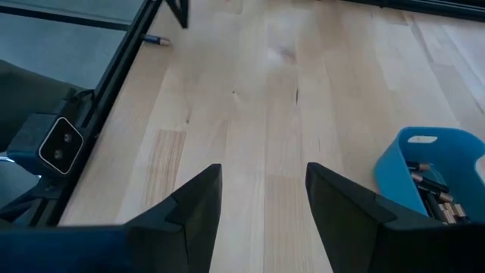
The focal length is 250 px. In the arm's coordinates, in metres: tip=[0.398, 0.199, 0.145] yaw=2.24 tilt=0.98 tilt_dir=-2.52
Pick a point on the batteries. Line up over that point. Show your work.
Batteries: at (432, 186)
Spot straight below the gripper: (241, 248)
Error right in the picture ≈ 0.210 m
Error up in the picture ≈ 0.066 m
Picture right, in the arm's axes = (cos(yaw), sin(yaw)) = (cos(2.24), sin(2.24)) = (-0.620, 0.784)
Picture up, in the arm's axes = (-sin(yaw), cos(yaw)) = (-0.784, -0.620)
Move = error right × picture right + error up × picture up = 0.210 × (-0.620, 0.784) + 0.066 × (-0.784, -0.620) = (-0.182, 0.124) m
Goal = tip + move = (0.398, 0.199) + (-0.182, 0.124) = (0.216, 0.323) m
Distance to move = √((-0.182)² + 0.124²) = 0.220 m
Lined up already (within 0.02 m)? 0.220 ≥ 0.02, so no
